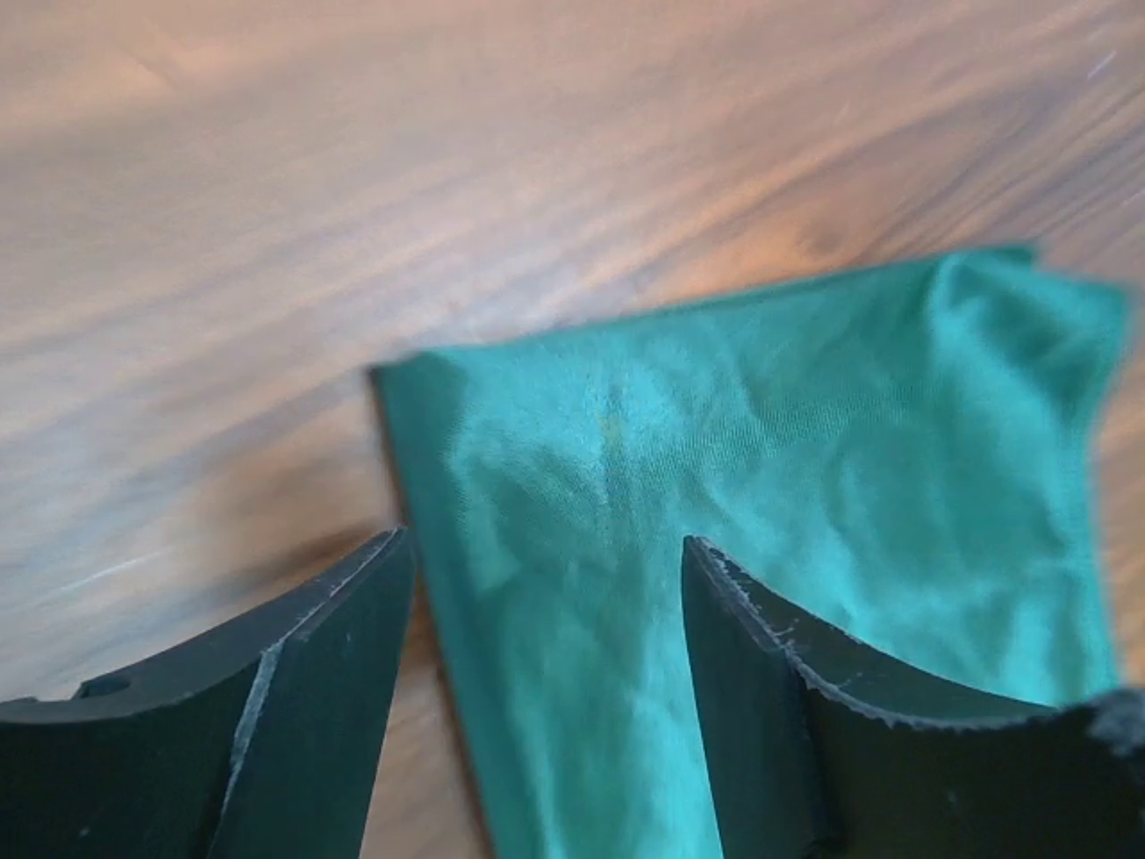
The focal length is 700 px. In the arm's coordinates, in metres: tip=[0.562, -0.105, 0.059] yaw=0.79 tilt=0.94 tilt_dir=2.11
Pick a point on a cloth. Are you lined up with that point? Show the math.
Cloth: at (872, 430)
Going straight down, the gripper lands at: (503, 535)
Offset right in the picture ≈ 0.126 m
Offset up in the picture ≈ 0.031 m
Picture right, in the arm's axes = (cos(yaw), sin(yaw)) = (cos(0.79), sin(0.79)) = (0.704, 0.710)
Picture up, in the arm's axes = (-sin(yaw), cos(yaw)) = (-0.710, 0.704)
Move = offset right × picture right + offset up × picture up = 0.126 × (0.704, 0.710) + 0.031 × (-0.710, 0.704) = (0.067, 0.111) m
Target = tip + move = (0.562, -0.105) + (0.067, 0.111) = (0.629, 0.006) m
Distance to move = √(0.067² + 0.111²) = 0.130 m
Lined up (within 0.02 m)? 0.130 ≥ 0.02, so no
